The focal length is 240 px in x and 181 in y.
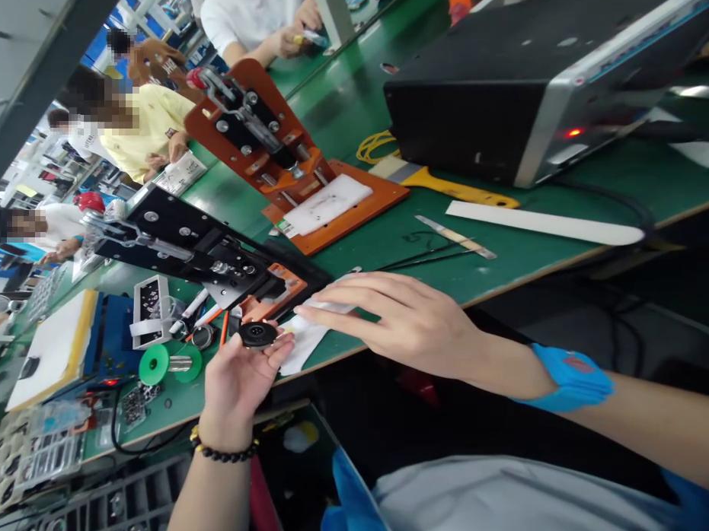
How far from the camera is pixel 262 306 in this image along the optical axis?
12.41 inches

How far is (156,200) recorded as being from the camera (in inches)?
6.88

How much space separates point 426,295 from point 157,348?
368 mm

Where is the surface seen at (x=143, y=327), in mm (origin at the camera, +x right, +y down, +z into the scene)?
(-378, 163, 339)

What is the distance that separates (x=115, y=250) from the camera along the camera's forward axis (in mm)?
170

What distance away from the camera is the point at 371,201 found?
356mm

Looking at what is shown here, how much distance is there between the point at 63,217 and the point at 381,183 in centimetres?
129.2

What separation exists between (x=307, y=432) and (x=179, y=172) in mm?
1232

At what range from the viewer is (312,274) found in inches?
13.07

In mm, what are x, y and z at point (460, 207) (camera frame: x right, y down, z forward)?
(104, -84, 328)

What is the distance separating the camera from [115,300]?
0.369 meters

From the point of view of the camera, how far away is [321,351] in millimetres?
298

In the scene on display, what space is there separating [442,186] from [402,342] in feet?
0.828

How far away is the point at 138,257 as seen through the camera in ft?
0.634

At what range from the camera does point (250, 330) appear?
241 millimetres

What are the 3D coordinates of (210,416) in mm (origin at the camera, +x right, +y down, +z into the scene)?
(-147, 222, 224)

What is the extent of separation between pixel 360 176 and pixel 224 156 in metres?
0.205

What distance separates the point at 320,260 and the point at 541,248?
0.207 m
